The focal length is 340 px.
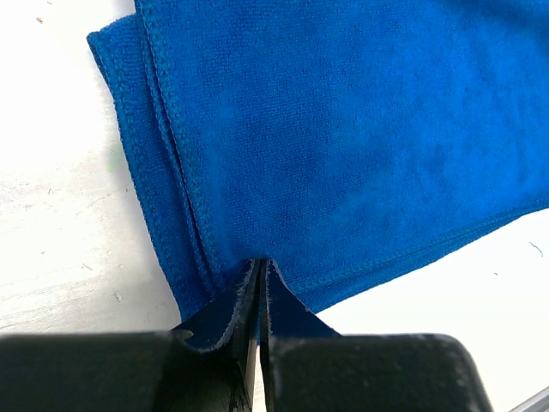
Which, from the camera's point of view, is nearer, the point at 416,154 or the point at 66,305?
the point at 66,305

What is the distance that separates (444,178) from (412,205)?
0.086 feet

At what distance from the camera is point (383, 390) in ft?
0.100

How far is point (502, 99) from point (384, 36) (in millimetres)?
91

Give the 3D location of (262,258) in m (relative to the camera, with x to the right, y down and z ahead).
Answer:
(-0.007, 0.021, 0.143)

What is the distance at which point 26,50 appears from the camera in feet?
0.357

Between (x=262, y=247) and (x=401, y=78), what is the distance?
4.14 inches

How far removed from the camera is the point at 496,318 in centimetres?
23.4

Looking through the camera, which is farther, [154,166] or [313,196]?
[313,196]

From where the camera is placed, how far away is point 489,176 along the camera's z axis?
198mm

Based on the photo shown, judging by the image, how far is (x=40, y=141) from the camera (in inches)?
4.50

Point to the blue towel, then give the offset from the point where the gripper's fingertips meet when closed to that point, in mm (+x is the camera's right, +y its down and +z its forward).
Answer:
[343,130], offset (37, -60, 4)

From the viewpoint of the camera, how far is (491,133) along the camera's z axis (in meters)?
0.192

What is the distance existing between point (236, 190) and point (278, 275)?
0.131ft

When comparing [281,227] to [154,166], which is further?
[281,227]

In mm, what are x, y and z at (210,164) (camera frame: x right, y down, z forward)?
(-27, -17, 131)

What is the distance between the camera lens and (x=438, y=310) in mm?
208

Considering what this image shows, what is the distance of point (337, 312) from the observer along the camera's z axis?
0.177m
